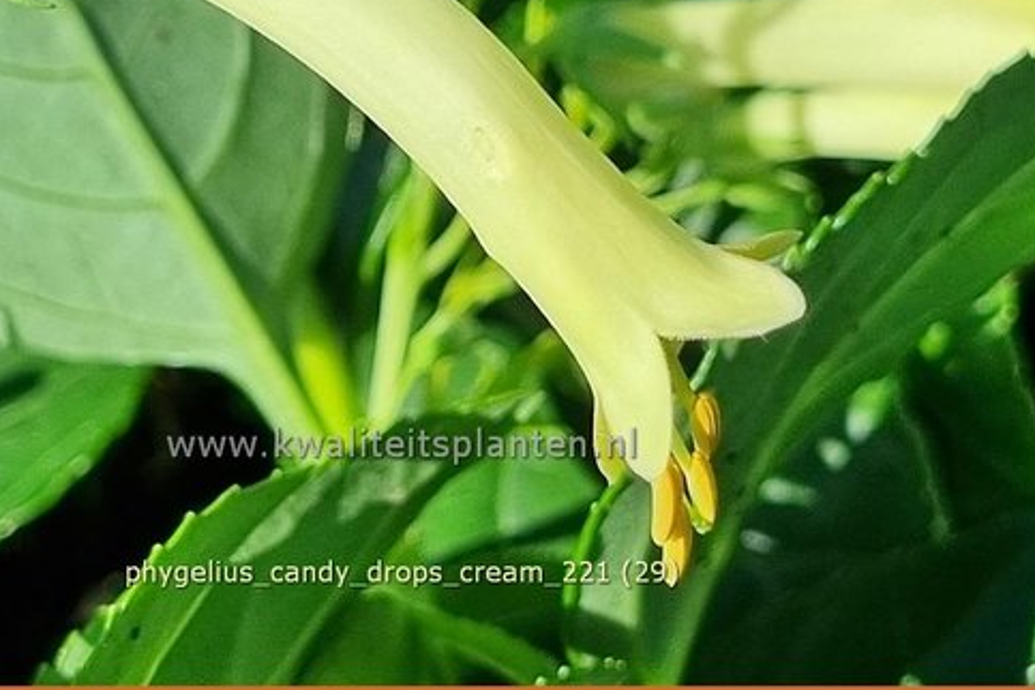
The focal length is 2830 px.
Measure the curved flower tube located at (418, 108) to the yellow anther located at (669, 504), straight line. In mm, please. 18 millimetres
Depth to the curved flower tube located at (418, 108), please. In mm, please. 110 millimetres
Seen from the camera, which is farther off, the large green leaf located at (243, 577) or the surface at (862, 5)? the surface at (862, 5)
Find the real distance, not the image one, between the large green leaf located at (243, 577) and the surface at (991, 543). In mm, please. 35 millimetres
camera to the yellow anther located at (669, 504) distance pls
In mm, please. 109 millimetres
